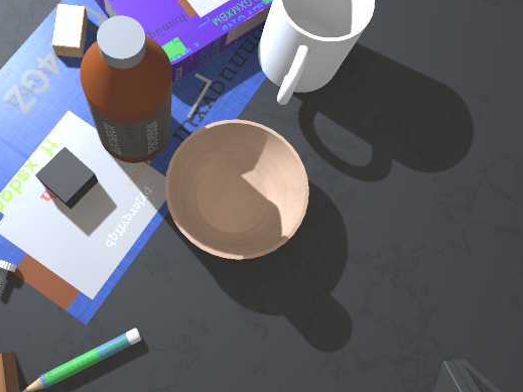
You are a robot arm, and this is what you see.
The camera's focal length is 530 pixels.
finger-to-bolt at x=5, y=268 gap (millimetres)	358
the bowl at x=237, y=188 side-to-side offset from the fingertips (millimetres)	right 37
the block at x=67, y=177 lateral offset from the fingertips (millimetres)	left 108
L/R of the bottle at x=128, y=90 w.r.t. gripper	left
